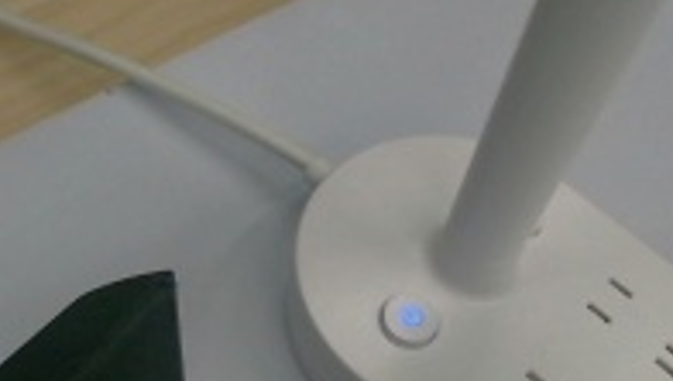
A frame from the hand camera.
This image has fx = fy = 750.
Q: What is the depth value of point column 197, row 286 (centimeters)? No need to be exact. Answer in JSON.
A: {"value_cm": 23}
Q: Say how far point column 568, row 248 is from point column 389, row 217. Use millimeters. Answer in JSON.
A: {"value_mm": 55}
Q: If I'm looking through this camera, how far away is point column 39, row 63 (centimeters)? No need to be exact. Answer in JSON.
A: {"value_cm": 31}
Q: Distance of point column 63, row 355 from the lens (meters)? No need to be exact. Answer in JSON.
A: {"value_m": 0.08}
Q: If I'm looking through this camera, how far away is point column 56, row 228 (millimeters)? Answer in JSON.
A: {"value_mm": 239}
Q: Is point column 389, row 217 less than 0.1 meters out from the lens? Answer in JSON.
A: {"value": false}
